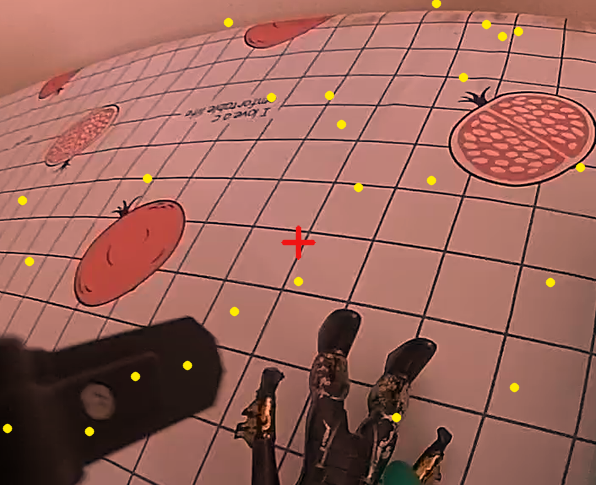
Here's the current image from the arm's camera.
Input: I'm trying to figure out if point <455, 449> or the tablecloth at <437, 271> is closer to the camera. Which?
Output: point <455, 449>
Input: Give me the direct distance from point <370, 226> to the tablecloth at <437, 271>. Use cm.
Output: 3.7
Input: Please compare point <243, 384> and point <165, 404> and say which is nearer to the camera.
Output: point <165, 404>
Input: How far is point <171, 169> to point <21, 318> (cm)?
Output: 12.1
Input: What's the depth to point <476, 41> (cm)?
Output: 27.7
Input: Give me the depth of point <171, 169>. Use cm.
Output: 29.6
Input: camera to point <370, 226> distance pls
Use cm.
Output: 21.1
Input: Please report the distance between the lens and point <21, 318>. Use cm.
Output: 27.3
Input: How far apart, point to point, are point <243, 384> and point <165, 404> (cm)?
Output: 10.5
